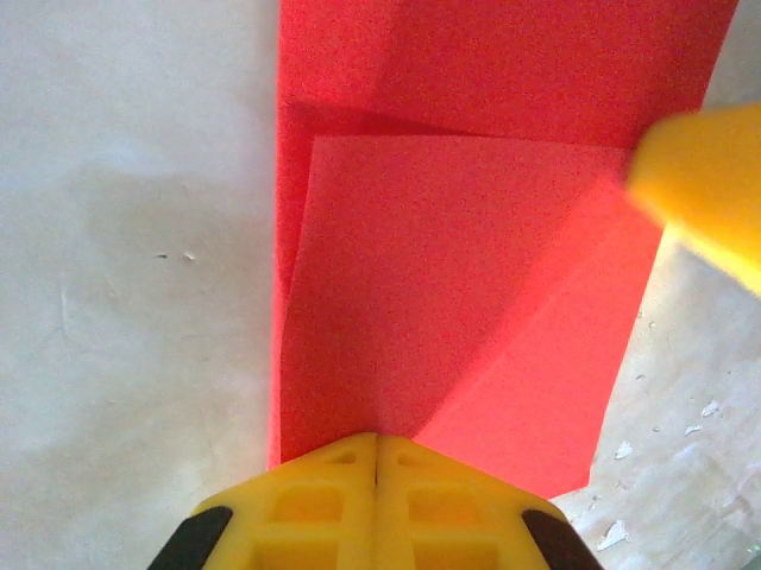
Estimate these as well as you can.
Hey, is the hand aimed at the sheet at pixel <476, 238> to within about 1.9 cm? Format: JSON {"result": false}
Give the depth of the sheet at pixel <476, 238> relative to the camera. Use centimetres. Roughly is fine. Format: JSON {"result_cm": 9}
